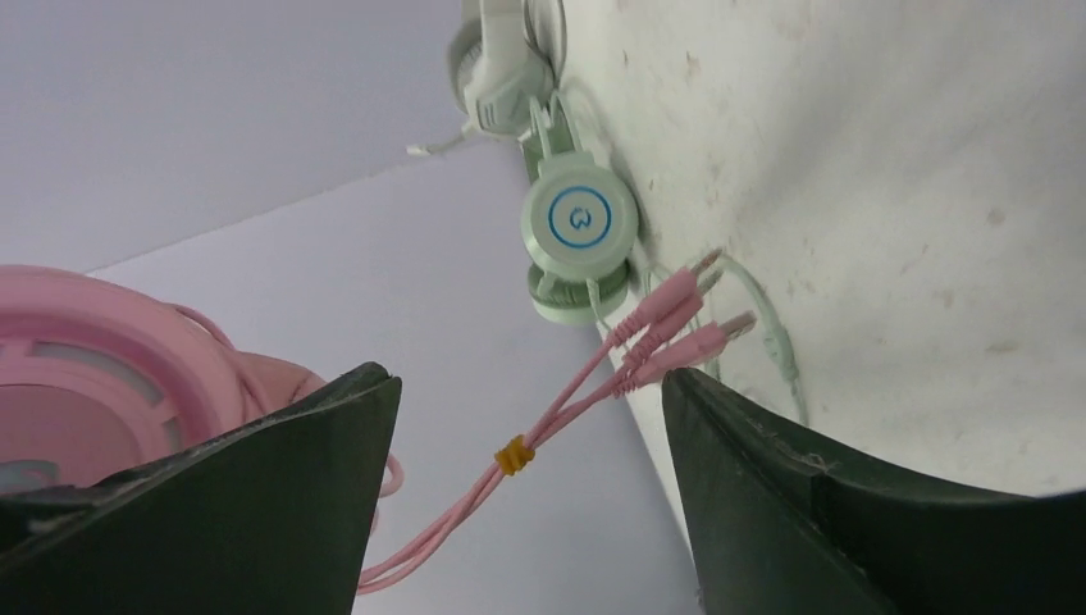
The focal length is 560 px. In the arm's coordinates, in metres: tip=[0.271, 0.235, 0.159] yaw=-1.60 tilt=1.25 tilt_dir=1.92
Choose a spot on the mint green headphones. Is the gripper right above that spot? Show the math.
Mint green headphones: pixel (578, 218)
Spot straight below the gripper: (995, 208)
Gap right in the picture ≈ -0.165 m
Gap up in the picture ≈ -0.262 m
Picture right, in the arm's axes = (cos(yaw), sin(yaw)) = (cos(-1.60), sin(-1.60)) = (-0.029, -1.000)
Picture up, in the arm's axes = (-sin(yaw), cos(yaw)) = (1.000, -0.029)
Move = gap right × picture right + gap up × picture up = -0.165 × (-0.029, -1.000) + (-0.262) × (1.000, -0.029) = (-0.257, 0.173) m
Goal = tip + move = (0.271, 0.235) + (-0.257, 0.173) = (0.014, 0.408) m
Length of the move = √((-0.257)² + 0.173²) = 0.310 m
Lined up (within 0.02 m)? 0.310 ≥ 0.02, so no
